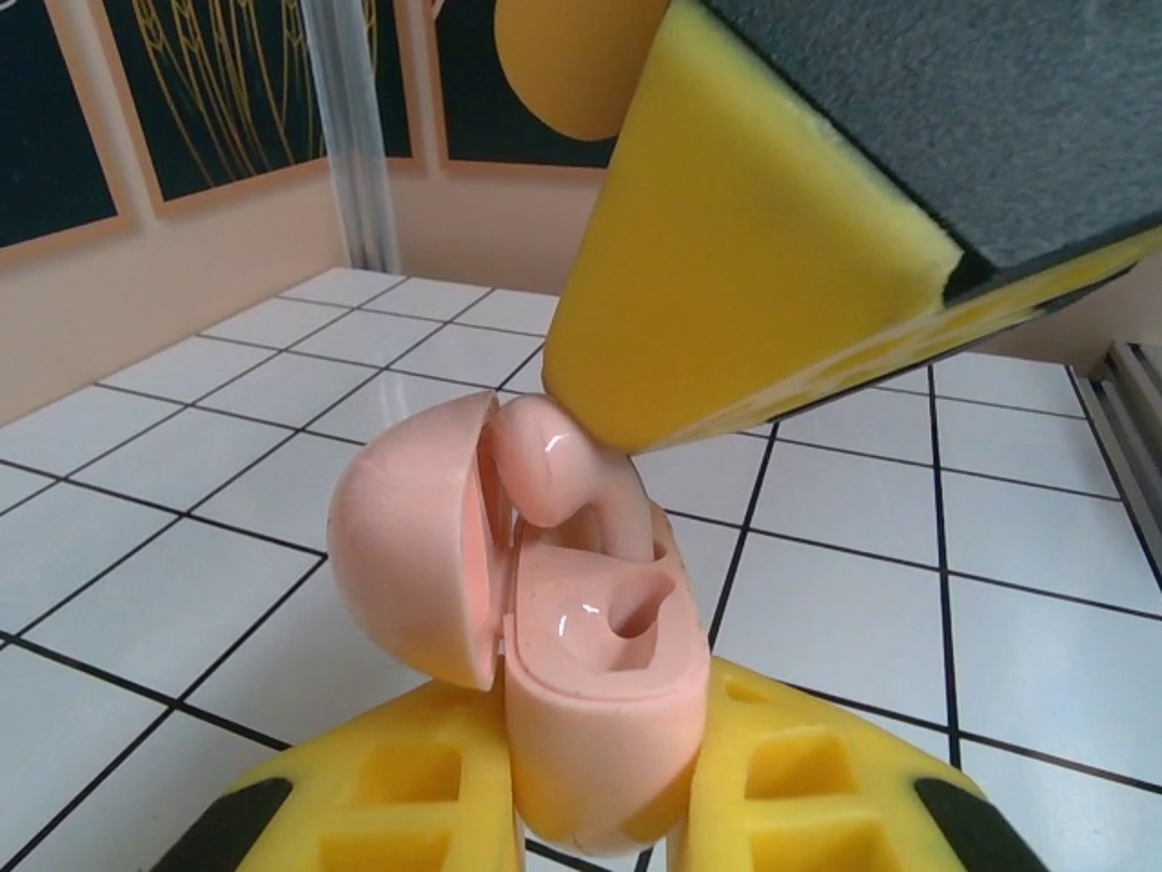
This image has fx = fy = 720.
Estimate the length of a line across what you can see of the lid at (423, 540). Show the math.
Physical span ≈ 2.1 cm
Opposite edges: (329, 540), (511, 540)
Span in pixels = 511 - 329 = 182 px
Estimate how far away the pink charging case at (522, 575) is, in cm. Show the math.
Physical span ≈ 4.7 cm
Opposite edges: (397, 425), (690, 777)
Span in pixels = sqrt((690 - 397)^2 + (777 - 425)^2) = 458 px
Distance from the camera = focal length * physical span / span in pixels = 720 * 4.7 / 458 = 7.4 cm
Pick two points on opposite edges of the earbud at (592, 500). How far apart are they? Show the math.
Physical span ≈ 2.5 cm
Opposite edges: (490, 421), (652, 547)
Span in pixels = sqrt((652 - 490)^2 + (547 - 421)^2) = 205 px
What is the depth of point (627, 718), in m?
0.067
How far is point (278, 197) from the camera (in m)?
0.694
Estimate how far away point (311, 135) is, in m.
0.720
